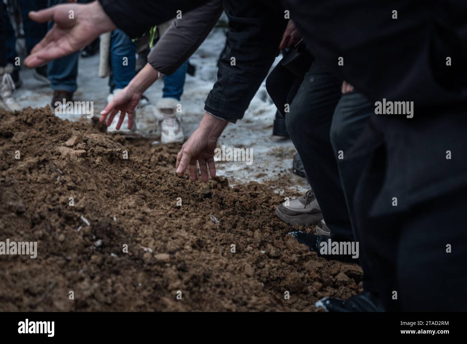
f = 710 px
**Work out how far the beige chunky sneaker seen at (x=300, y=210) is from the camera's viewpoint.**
3.2 m

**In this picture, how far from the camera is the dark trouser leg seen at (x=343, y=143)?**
2.5 m

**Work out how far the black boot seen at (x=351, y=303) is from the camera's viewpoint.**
2.5 m

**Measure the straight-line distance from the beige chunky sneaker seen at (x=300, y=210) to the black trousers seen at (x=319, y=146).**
0.5 m

